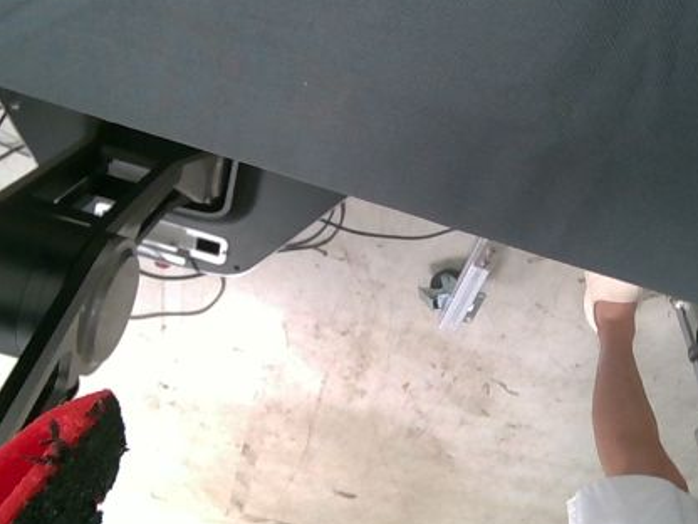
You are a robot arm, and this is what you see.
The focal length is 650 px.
closer one (the spot at (532, 7), the spot at (561, 293)): the spot at (532, 7)
the spot at (299, 150) distance from lens: 0.2 metres
the spot at (381, 57) depth estimate: 0.2 metres
the spot at (492, 393) camera depth: 1.6 metres
closer one (the spot at (490, 462), the spot at (244, 284)): the spot at (244, 284)
